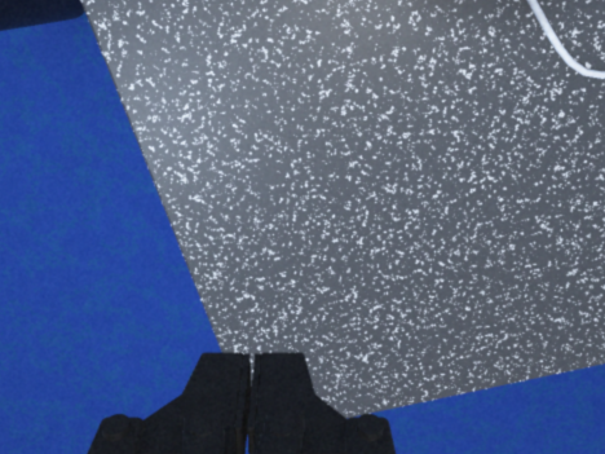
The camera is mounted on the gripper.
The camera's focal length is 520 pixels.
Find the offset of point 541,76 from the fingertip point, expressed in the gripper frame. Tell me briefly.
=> About 159 mm right, 27 mm up and 225 mm forward.
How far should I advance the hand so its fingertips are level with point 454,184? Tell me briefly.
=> Roughly 226 mm.
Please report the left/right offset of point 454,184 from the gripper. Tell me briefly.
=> Roughly 115 mm right for point 454,184.
